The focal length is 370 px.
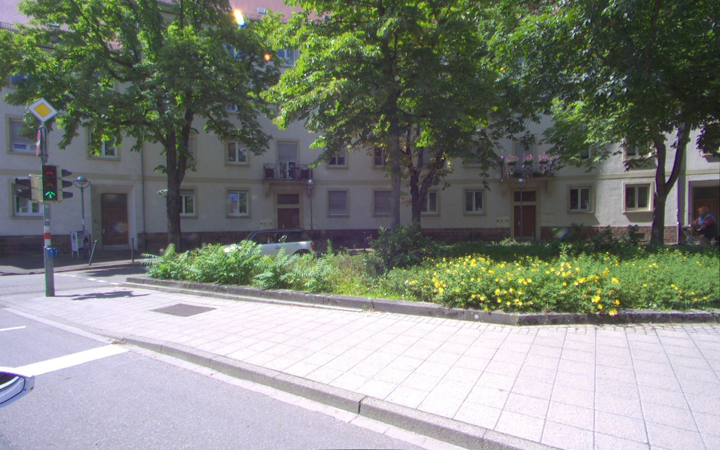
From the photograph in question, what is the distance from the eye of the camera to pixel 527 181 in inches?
910

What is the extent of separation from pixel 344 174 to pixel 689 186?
20.0 metres

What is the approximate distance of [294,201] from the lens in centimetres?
2367

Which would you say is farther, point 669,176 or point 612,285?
point 669,176

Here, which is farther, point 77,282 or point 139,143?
point 139,143

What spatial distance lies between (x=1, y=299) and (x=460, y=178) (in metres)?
22.1

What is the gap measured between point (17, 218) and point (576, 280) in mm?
23402

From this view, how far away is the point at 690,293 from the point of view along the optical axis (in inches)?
191

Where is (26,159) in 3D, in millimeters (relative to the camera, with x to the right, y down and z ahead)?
(-16320, -3387, 17966)

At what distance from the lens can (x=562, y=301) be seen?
4.84 meters

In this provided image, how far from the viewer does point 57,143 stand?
18.5 metres

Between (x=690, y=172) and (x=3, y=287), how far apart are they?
30.7 meters

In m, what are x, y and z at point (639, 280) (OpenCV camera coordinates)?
(3.92, 0.65, 5.18)

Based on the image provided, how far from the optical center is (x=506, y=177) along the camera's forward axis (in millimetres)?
23285

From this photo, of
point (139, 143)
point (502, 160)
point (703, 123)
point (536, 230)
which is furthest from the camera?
point (536, 230)

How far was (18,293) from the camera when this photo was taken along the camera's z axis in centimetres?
915

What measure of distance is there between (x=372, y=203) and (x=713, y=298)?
19.9m

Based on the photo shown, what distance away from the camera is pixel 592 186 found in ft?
74.3

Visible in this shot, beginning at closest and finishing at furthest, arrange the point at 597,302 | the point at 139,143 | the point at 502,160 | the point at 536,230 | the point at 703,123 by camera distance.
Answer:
the point at 597,302, the point at 703,123, the point at 139,143, the point at 502,160, the point at 536,230

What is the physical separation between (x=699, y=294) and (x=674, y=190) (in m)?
21.4

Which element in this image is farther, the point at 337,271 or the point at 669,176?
the point at 669,176

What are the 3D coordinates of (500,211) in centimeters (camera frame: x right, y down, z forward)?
(912, -126, 2391)

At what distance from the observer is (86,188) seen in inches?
754
